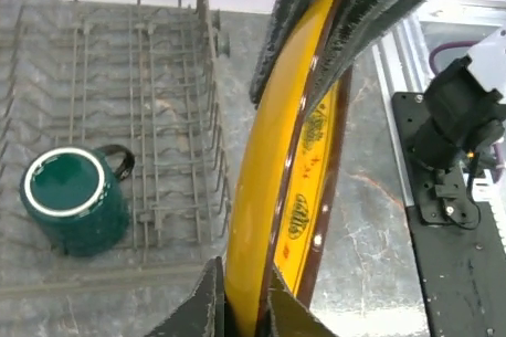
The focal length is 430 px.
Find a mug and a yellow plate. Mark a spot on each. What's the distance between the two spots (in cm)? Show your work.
Mug: at (71, 195), depth: about 38.4 cm
Yellow plate: at (284, 192), depth: about 10.4 cm
Difference in the image plane: about 16.8 cm
Depth difference = 38.4 - 10.4 = 28.0 cm
Distance = sqrt(difference in the image plane^2 + depth difference^2) = sqrt(16.8^2 + 28.0^2) = 32.7 cm
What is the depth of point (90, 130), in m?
0.520
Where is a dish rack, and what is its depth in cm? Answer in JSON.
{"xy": [4, 76], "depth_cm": 53.7}
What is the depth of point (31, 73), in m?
0.545
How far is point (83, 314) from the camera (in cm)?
43.2
